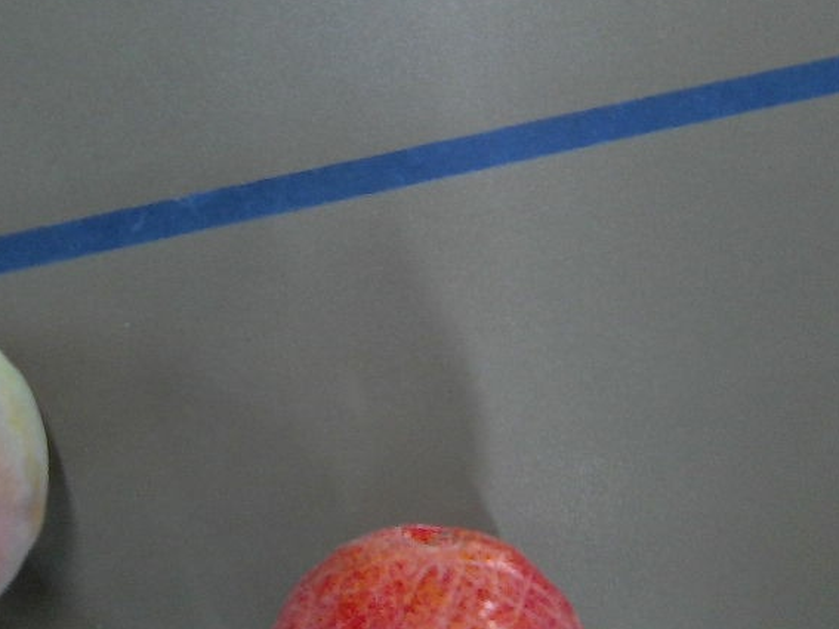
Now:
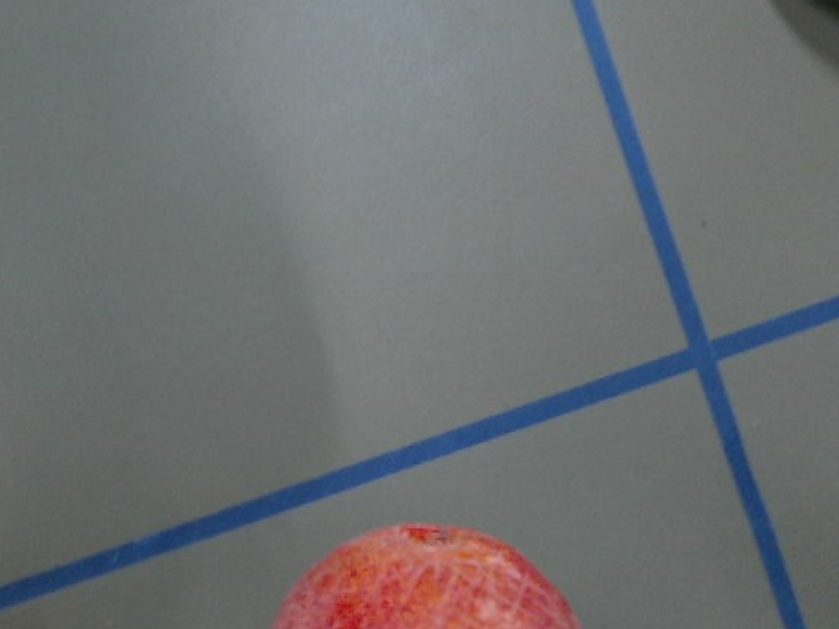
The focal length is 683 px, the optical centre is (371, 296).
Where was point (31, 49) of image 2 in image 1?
out of view
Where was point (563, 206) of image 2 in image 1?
out of view
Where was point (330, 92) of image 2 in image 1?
out of view
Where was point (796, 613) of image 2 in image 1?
out of view
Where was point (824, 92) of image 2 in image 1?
out of view
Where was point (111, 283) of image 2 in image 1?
out of view
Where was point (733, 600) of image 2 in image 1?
out of view
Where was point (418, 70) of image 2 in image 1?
out of view
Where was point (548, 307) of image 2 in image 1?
out of view
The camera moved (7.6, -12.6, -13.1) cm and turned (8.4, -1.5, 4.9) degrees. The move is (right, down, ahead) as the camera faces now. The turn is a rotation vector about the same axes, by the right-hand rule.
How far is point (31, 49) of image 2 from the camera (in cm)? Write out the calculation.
Same point in image 1: out of view, so can't triangulate
Estimated depth ~ 34.3 cm
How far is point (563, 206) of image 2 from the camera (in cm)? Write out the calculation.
Same point in image 1: out of view, so can't triangulate
Estimated depth ~ 34.2 cm
